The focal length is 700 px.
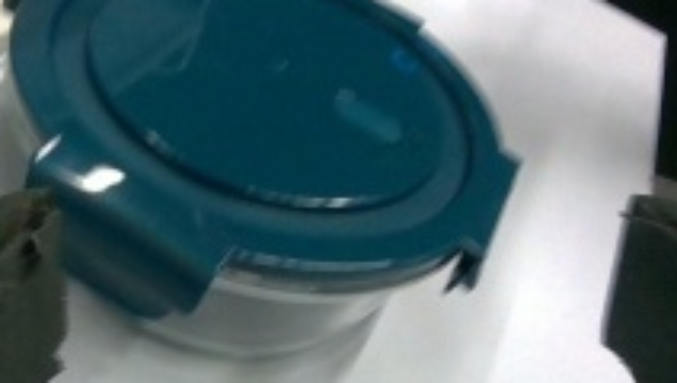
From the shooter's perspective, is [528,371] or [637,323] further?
[528,371]

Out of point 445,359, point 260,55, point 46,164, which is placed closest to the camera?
point 46,164

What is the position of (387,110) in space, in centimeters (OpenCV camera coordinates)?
(1.4, -2.4, 21.1)

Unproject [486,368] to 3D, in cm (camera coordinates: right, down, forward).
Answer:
(5.1, 6.2, 24.6)

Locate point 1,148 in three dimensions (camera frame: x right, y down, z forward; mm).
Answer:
(-119, -15, 234)

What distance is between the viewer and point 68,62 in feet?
0.586

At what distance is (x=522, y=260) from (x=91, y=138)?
0.635 feet

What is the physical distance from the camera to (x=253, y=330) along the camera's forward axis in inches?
7.90

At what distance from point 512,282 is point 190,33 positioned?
0.161m

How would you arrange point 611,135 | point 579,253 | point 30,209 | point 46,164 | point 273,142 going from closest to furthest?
point 30,209
point 46,164
point 273,142
point 579,253
point 611,135

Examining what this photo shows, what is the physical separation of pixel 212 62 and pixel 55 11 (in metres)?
0.046

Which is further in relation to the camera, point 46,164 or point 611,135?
point 611,135

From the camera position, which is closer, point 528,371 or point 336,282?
point 336,282

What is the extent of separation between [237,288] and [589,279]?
0.190 m

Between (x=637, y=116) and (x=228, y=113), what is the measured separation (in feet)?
1.031

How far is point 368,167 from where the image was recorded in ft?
0.620

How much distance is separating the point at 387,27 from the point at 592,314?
142 millimetres

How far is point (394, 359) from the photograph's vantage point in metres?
0.234

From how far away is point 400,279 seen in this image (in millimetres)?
175

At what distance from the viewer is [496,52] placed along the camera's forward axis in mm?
420

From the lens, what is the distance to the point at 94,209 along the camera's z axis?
15.3 centimetres

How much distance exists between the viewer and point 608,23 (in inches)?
20.19

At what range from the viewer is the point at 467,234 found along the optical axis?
0.621 ft
